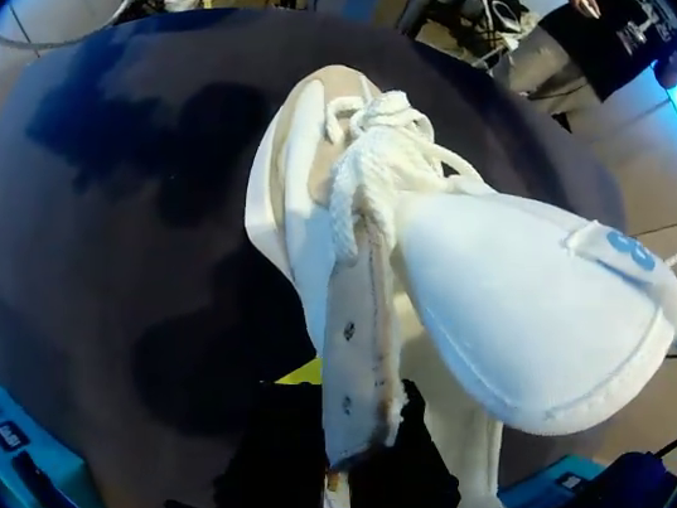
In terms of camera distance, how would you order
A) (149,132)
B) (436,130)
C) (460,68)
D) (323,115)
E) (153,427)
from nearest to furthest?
(323,115)
(153,427)
(149,132)
(436,130)
(460,68)

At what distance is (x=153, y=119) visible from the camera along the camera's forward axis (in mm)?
205

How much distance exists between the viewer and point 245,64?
23.4 centimetres

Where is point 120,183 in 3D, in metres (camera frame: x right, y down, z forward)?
(-0.214, -0.069, 0.190)

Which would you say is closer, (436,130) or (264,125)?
(264,125)

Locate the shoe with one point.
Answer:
(492, 298)

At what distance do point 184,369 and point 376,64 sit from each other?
0.382m

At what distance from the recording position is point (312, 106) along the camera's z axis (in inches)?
4.42

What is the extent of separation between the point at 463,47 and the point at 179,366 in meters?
2.392

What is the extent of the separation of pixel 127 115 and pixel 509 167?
18.46 inches

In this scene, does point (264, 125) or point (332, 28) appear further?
point (332, 28)

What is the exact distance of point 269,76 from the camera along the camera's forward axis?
237 millimetres

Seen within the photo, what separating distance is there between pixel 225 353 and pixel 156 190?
0.513ft

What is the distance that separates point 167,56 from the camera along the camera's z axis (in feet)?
0.717

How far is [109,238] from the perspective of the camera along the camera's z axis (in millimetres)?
181

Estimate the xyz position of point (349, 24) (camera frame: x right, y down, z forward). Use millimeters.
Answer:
(16, -326, 275)

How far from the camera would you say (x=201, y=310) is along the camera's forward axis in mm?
191

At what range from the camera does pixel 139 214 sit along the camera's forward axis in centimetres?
19.1
